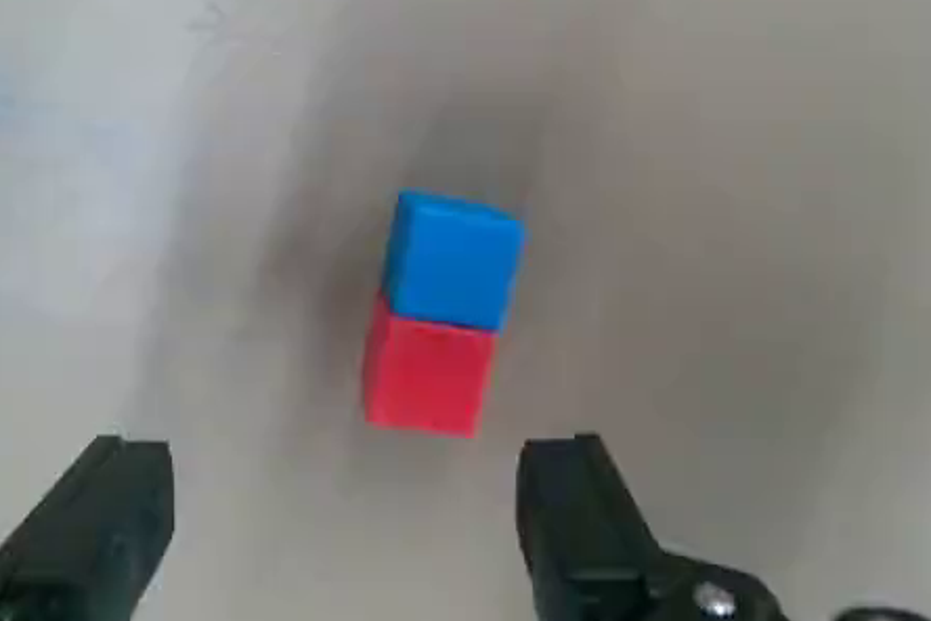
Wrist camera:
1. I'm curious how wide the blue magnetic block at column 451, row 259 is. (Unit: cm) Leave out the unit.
3.9
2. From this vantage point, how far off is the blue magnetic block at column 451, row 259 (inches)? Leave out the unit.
9.8
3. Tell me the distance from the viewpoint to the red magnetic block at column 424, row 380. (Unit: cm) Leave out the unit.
24.8
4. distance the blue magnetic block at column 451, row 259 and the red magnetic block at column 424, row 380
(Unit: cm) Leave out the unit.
3.8
